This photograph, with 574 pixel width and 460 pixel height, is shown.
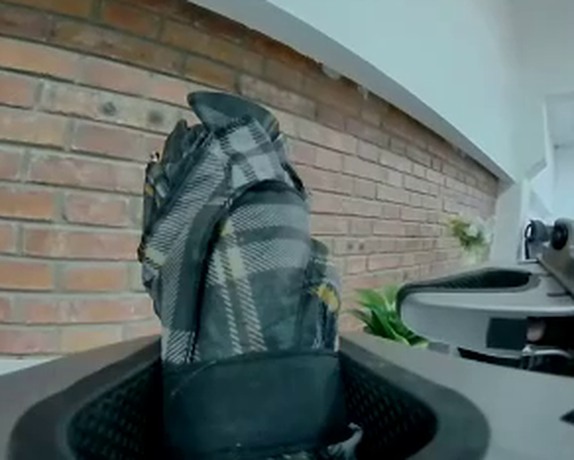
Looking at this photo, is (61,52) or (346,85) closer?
(61,52)

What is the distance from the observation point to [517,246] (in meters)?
2.157

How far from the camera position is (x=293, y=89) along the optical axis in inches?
27.74

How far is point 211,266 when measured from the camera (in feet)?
0.304

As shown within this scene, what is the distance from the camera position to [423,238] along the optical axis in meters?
1.304

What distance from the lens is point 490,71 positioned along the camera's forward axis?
1.362m

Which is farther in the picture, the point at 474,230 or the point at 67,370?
the point at 474,230

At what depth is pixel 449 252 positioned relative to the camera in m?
1.553

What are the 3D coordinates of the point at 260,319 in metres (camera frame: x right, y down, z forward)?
(-0.008, 0.027, 0.088)

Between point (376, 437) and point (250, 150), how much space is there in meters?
0.104

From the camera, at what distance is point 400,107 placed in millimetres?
947

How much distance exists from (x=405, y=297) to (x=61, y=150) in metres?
0.532

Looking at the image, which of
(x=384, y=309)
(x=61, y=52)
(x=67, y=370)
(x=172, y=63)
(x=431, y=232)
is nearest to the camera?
(x=67, y=370)

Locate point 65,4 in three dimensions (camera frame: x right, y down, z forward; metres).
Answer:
(-0.382, -0.391, 0.344)

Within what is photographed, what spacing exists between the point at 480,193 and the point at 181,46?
206.6 cm

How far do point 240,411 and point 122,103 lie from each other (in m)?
0.545

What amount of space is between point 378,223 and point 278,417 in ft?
3.304

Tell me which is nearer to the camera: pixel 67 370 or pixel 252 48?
pixel 67 370

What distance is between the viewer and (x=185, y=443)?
8.0cm

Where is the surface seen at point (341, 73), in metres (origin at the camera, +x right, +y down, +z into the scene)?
(0.157, -0.424, 0.745)

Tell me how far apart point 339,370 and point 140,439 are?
0.070 meters

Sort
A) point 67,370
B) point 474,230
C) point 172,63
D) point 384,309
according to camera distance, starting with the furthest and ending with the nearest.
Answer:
point 474,230 > point 384,309 > point 172,63 > point 67,370

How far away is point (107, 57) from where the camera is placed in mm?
417
